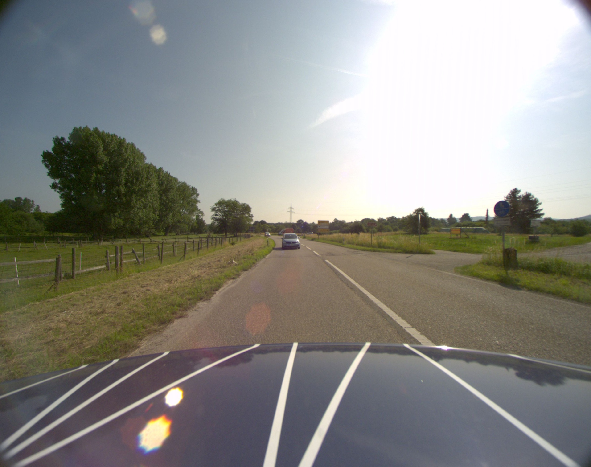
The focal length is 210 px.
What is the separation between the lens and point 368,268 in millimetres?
9364

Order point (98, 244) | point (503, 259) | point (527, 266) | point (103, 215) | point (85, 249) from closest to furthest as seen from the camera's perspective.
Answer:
point (527, 266), point (503, 259), point (85, 249), point (98, 244), point (103, 215)

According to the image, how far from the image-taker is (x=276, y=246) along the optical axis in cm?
2593

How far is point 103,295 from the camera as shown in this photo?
22.8ft

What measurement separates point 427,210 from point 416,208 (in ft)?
9.56

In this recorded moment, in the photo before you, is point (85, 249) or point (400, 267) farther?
point (85, 249)

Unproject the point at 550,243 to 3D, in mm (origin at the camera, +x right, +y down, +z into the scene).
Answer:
(19709, 783, 16443)

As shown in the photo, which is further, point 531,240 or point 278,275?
point 531,240

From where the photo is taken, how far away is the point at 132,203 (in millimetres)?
61948

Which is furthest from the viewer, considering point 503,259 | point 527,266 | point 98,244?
point 98,244

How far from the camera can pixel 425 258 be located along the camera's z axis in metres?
12.0

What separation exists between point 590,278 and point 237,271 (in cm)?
1054

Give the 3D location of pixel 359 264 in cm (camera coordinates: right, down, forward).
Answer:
(317, 154, 1049)

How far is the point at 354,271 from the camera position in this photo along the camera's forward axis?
29.2ft

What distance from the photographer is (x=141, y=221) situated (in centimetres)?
6888

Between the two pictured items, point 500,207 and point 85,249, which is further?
point 85,249

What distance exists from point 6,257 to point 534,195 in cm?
13595

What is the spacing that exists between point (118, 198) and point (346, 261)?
71681 mm

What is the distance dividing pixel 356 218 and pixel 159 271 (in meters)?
50.1

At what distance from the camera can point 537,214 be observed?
78.0m

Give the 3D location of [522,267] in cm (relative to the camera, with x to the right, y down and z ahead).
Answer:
(748, 112, 701)

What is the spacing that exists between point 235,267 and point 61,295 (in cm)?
568

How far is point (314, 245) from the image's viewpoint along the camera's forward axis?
24.9 metres
